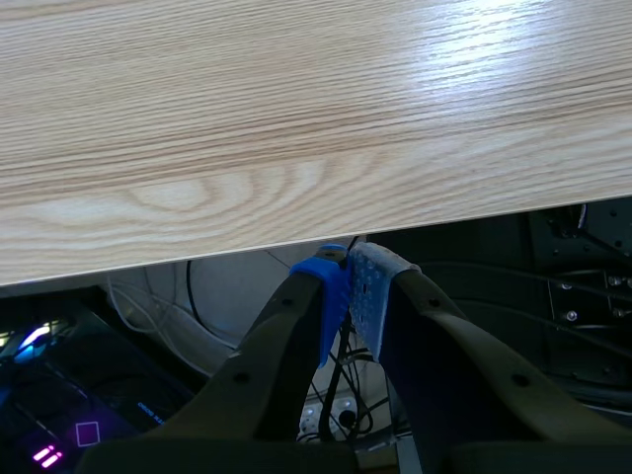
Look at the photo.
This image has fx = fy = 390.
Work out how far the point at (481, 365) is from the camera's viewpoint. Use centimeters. 6.8 centimeters
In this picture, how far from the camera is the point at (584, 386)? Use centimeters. 33.9 centimeters
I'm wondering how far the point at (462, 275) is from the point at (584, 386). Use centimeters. 14.1 centimeters
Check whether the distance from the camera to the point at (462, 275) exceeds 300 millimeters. yep
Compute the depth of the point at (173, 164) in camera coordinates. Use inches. 6.9 inches
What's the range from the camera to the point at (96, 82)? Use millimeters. 178 millimeters
